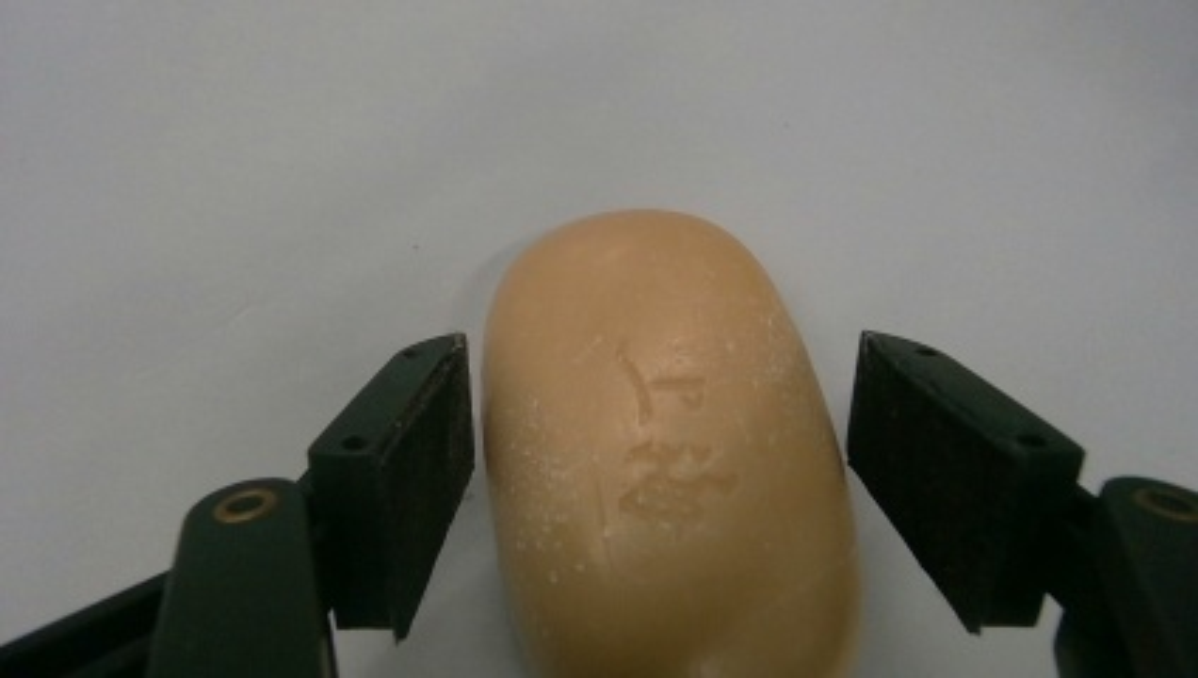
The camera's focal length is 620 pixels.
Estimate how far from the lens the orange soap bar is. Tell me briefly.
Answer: Somewhere near 9.3cm.
